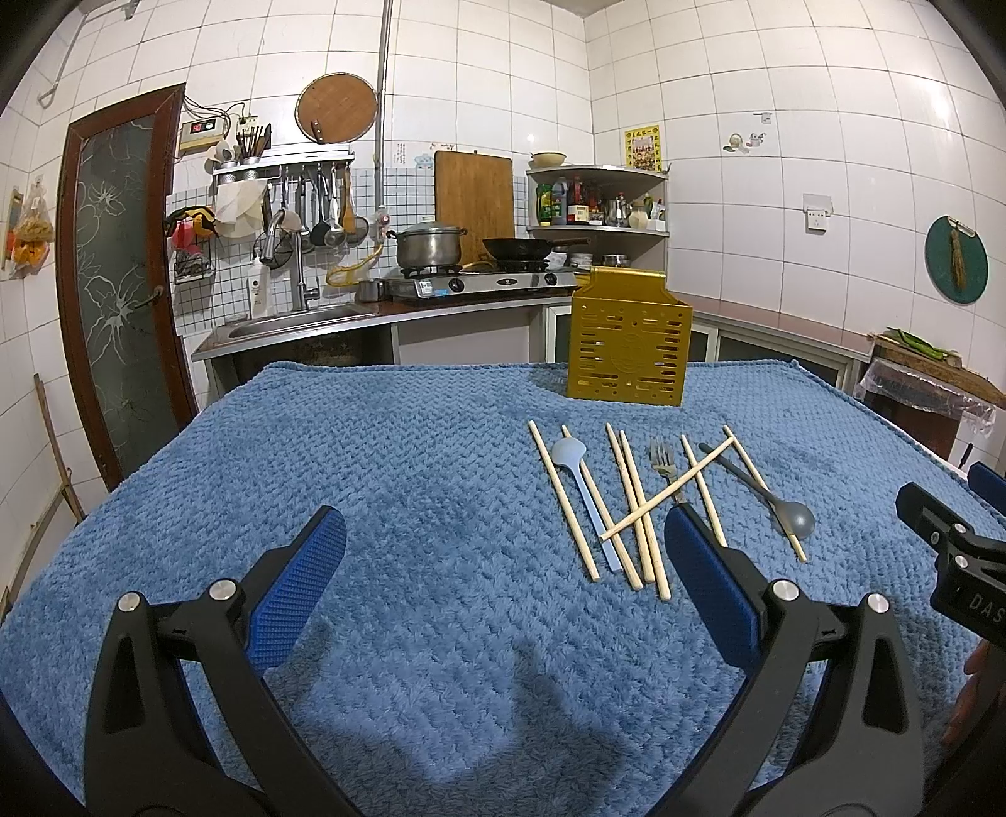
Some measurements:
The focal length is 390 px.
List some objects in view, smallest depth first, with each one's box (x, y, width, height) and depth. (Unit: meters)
wooden chopstick: [619, 430, 52, 171], 0.199 m
dark gray spoon: [699, 443, 116, 96], 0.234 m
metal fork: [649, 437, 36, 66], 0.345 m
yellow utensil holder: [567, 266, 126, 139], 0.454 m
metal sink: [228, 304, 145, 36], 1.151 m
round wooden board: [295, 74, 82, 70], 1.214 m
silver gas stove: [385, 267, 193, 33], 1.243 m
stainless steel pot: [386, 222, 81, 47], 1.301 m
stainless steel pot: [355, 279, 35, 24], 1.494 m
black frying pan: [483, 238, 106, 23], 1.543 m
rectangular wooden cutting board: [434, 151, 81, 114], 1.701 m

